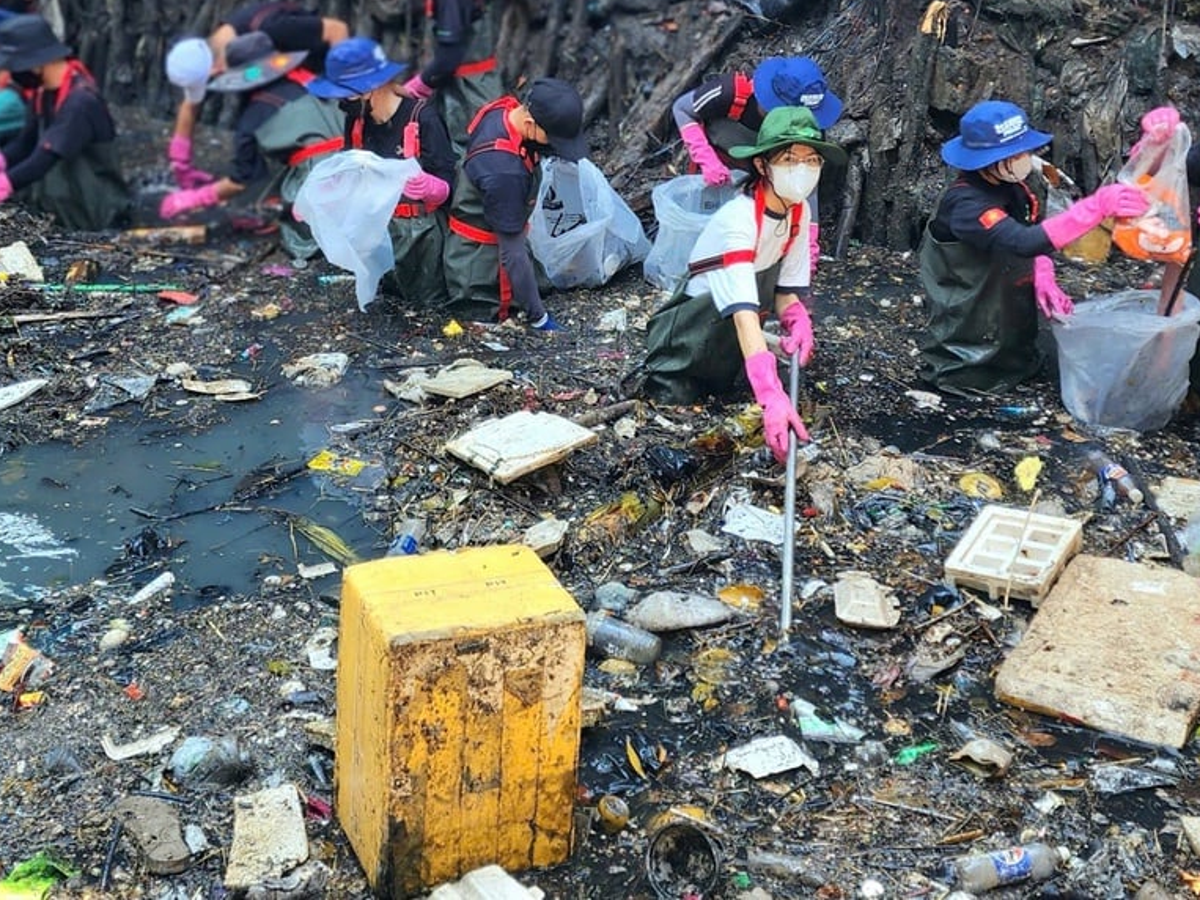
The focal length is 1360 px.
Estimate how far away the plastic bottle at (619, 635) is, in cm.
395.9
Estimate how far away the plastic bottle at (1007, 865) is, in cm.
315.2
